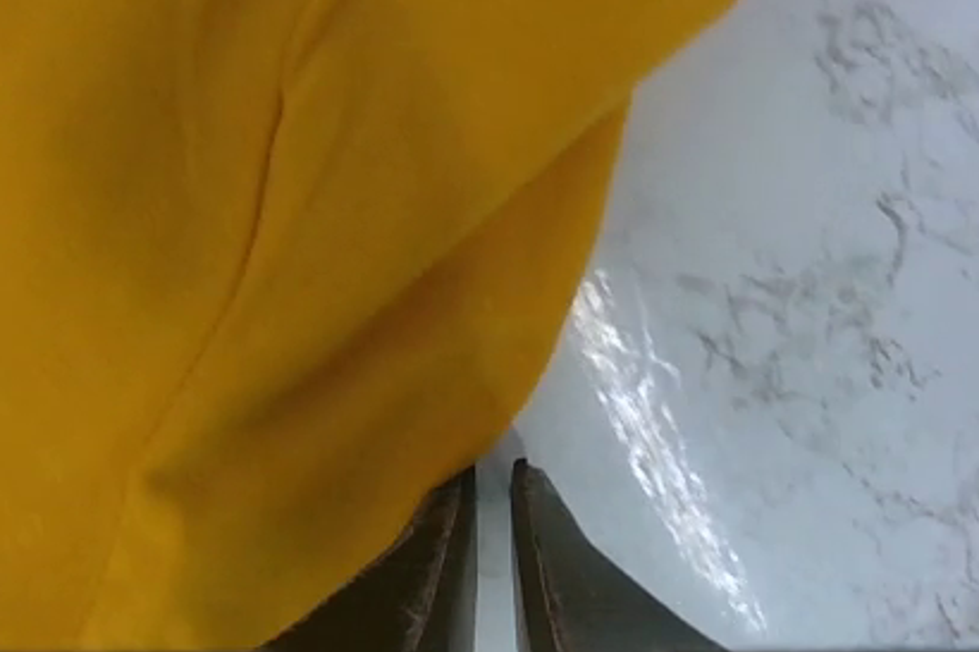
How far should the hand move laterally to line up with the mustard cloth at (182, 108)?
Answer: 44 mm left, approximately.
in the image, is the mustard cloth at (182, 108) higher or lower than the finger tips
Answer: The mustard cloth at (182, 108) is higher in the image.
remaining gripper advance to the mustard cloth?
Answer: 33 mm more.
